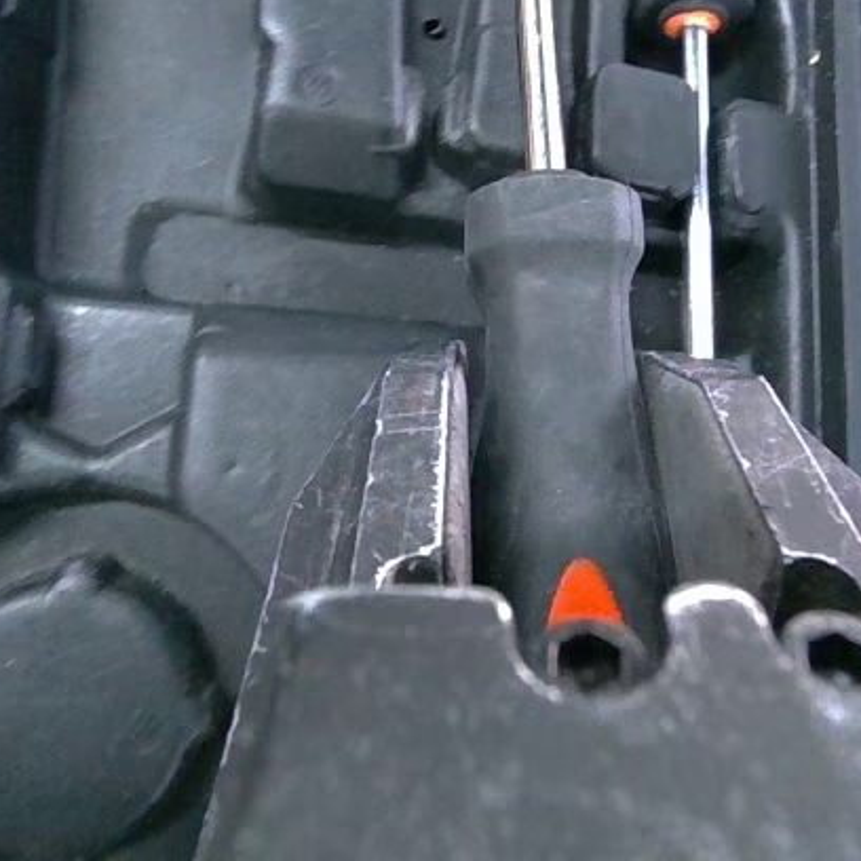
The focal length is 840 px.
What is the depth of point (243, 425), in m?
0.109
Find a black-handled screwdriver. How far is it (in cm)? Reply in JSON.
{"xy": [564, 492], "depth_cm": 8.5}
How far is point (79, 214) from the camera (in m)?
0.114
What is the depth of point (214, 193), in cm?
11.9
